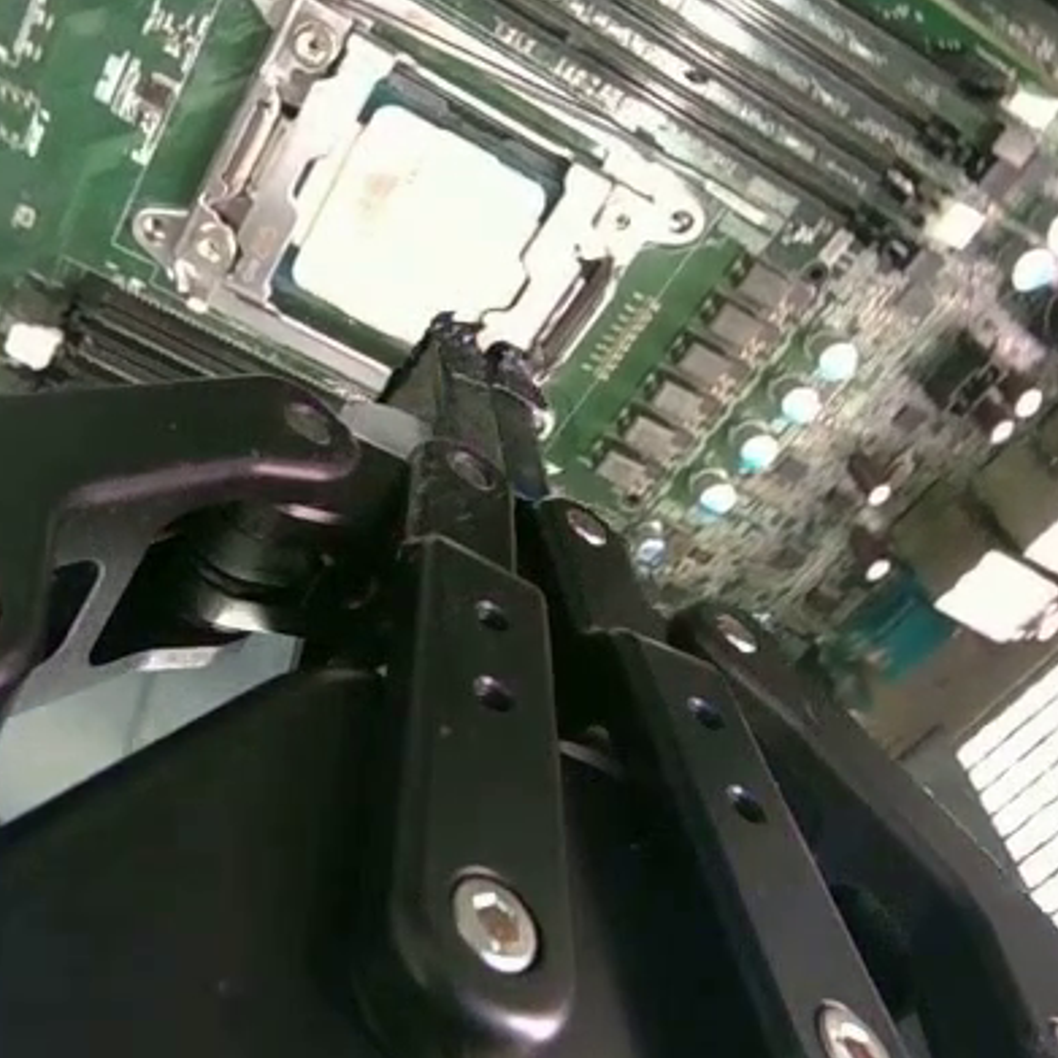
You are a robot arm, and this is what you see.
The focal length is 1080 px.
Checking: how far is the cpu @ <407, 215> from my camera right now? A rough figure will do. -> About 8 inches
